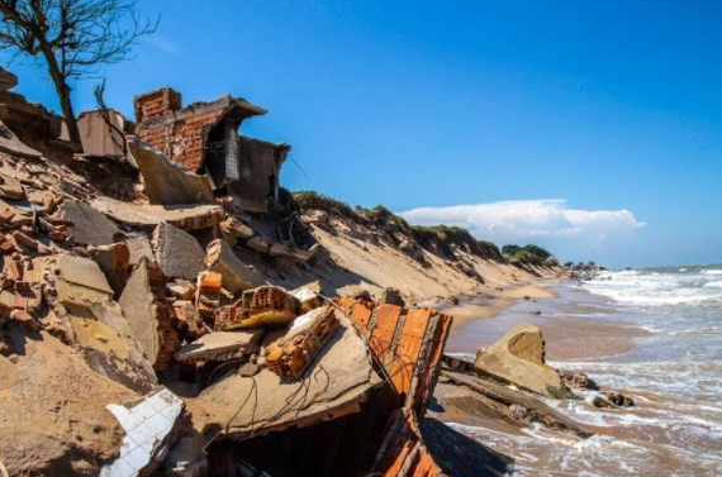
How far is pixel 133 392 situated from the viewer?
13.3 feet

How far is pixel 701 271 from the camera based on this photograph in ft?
242

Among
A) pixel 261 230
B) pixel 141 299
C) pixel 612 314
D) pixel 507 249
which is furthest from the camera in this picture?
pixel 507 249

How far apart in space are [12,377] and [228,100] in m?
10.0

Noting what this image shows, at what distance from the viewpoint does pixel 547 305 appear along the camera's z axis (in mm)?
26029

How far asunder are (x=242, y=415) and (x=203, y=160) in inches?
390

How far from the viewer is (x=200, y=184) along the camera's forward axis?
33.2ft

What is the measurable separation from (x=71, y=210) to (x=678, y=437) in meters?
8.85

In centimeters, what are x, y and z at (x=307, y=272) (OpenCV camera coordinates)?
(-155, 99, 1439)

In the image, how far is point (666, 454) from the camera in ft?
20.8

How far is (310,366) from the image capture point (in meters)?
4.49

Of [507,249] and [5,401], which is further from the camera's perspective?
[507,249]

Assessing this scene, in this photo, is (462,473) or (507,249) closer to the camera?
(462,473)

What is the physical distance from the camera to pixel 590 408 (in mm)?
8111

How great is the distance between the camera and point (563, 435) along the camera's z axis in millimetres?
6878

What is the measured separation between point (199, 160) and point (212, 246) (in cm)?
668

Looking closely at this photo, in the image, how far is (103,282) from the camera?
17.2 feet

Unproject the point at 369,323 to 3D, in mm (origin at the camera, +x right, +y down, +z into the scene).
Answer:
(89, 937, 5506)

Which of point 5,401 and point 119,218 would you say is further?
point 119,218

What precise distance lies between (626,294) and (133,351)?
36305 millimetres

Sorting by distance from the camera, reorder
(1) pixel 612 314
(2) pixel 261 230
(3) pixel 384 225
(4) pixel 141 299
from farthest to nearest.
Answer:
1. (3) pixel 384 225
2. (1) pixel 612 314
3. (2) pixel 261 230
4. (4) pixel 141 299

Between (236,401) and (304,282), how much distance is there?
917cm

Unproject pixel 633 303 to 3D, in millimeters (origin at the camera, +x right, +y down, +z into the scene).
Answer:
(15169, 3603, 27982)
